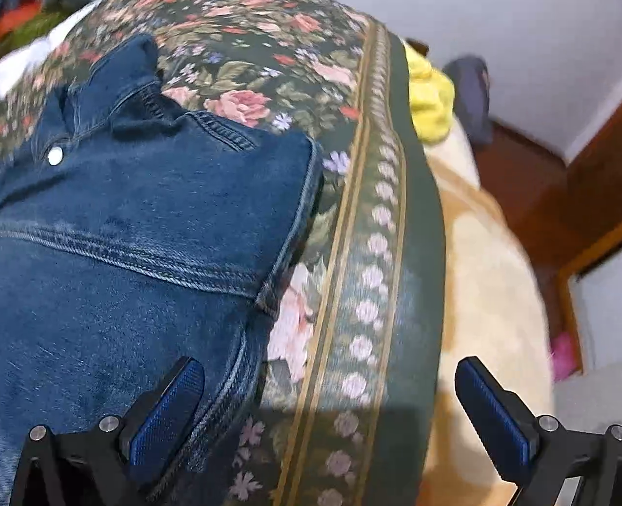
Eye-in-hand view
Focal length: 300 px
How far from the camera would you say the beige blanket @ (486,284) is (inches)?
6.2 inches.
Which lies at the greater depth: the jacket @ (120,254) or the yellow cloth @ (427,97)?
The yellow cloth.
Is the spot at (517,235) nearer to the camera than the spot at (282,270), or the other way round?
The spot at (282,270).
